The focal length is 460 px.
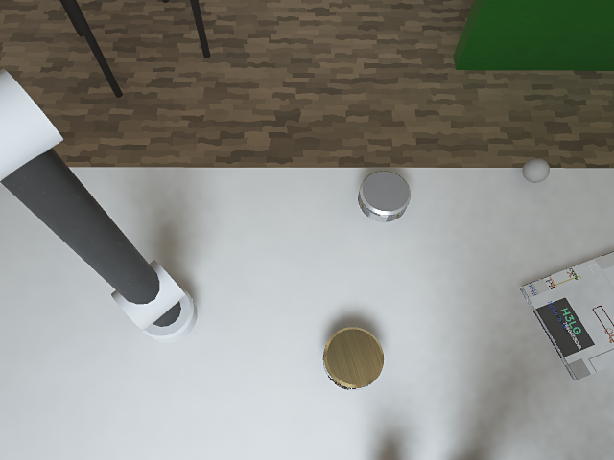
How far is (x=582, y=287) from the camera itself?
0.73 meters

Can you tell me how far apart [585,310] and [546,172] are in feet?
0.77

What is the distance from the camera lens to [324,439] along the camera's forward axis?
636 mm

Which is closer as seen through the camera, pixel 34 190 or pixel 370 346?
pixel 34 190

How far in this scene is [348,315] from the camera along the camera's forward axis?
2.334 ft

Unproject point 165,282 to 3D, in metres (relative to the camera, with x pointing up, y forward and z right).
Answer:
(-0.066, 0.586, -0.179)

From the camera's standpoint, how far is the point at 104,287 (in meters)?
0.73

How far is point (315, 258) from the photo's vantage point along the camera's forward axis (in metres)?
0.75

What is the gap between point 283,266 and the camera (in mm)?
744

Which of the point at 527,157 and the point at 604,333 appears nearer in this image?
the point at 604,333

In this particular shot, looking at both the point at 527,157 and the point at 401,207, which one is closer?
the point at 401,207

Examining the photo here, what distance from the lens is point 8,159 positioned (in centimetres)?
33.8

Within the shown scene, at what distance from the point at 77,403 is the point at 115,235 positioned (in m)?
0.32

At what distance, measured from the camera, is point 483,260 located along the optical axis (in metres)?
0.75

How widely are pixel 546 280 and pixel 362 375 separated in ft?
1.10

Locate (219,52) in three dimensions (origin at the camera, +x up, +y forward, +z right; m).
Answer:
(0.723, 1.881, -0.356)

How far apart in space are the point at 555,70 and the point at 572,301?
1.49 m

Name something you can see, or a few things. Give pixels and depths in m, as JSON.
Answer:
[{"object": "can", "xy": [353, 358], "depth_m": 0.649}, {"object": "ball", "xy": [535, 170], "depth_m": 0.785}]
